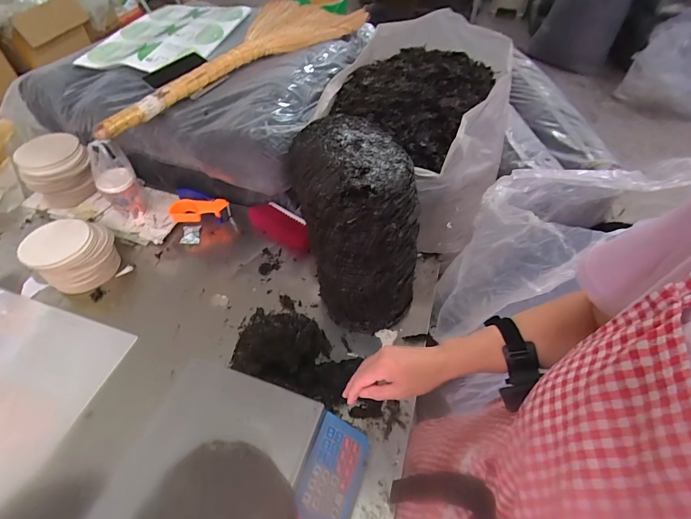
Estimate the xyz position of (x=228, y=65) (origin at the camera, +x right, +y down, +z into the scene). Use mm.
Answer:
(-287, -478, 899)

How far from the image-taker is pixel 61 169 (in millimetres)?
892

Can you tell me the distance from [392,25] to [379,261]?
0.786m

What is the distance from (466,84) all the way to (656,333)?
85.1cm

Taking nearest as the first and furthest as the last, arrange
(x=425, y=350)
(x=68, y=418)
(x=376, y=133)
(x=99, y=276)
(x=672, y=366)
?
(x=672, y=366) < (x=425, y=350) < (x=376, y=133) < (x=99, y=276) < (x=68, y=418)

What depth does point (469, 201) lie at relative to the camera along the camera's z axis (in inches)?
32.88

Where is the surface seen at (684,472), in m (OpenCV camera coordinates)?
(0.158, 0.099, 0.169)

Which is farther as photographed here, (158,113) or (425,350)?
(158,113)

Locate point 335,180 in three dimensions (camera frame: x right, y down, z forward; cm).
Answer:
(-1.5, -11.6, 53.4)

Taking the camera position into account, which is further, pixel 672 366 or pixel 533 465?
pixel 533 465

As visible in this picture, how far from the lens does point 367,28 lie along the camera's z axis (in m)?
1.081

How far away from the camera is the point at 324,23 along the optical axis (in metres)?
1.060

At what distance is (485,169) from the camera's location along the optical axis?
0.827m

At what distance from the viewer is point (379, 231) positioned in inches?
22.27

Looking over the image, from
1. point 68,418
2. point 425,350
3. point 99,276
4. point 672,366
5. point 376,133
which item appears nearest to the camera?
point 672,366

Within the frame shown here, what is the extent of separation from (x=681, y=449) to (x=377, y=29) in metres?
1.161

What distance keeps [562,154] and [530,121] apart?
22.9 cm

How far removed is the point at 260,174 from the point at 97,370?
789mm

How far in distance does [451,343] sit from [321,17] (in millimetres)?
1059

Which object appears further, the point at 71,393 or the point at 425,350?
the point at 71,393

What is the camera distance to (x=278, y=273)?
0.914m

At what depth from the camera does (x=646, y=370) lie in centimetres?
20.2

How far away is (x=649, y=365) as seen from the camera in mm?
202
